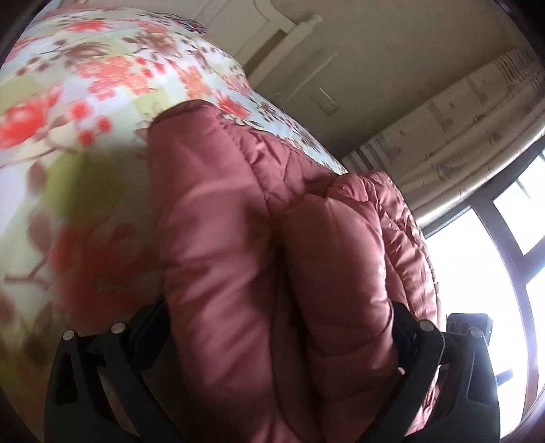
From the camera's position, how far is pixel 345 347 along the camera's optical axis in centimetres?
6.3

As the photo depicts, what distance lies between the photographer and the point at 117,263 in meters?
0.096

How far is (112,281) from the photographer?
0.291 ft

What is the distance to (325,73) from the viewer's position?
2.961ft

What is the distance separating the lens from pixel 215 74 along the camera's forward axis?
11.41 inches

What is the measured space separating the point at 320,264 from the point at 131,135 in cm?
16.4

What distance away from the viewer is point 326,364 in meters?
0.066

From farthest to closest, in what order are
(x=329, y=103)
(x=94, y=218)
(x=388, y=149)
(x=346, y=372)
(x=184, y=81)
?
1. (x=329, y=103)
2. (x=388, y=149)
3. (x=184, y=81)
4. (x=94, y=218)
5. (x=346, y=372)

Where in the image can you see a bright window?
(494, 273)

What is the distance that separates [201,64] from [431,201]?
86.7 cm

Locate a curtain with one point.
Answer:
[460, 136]

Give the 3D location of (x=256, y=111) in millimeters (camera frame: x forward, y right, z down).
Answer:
(358, -29, -214)

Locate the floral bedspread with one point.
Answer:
(102, 85)

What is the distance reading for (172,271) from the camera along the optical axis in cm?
7.2

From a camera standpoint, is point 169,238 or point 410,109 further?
point 410,109

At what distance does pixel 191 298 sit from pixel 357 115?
52.95 inches

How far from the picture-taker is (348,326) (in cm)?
6.4

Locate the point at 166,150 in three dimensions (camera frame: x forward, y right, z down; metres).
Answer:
(0.078, -0.045, -0.031)

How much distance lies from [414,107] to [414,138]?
14.62 inches

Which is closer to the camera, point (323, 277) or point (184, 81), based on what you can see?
point (323, 277)

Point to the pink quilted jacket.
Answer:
(273, 256)
